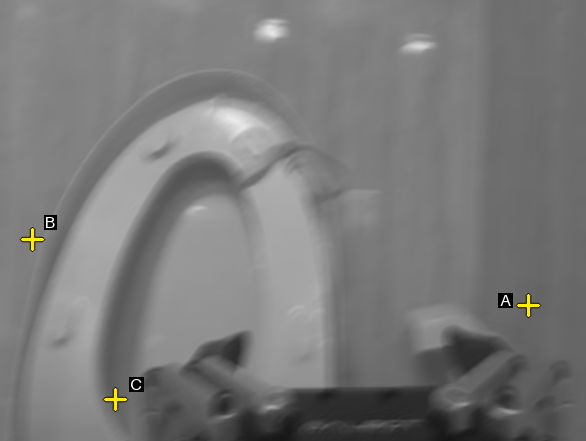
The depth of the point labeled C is 22.1 in.
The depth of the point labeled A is 23.3 in.
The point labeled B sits 34.8 in from the camera.
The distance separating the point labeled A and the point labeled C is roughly 23.0 in.
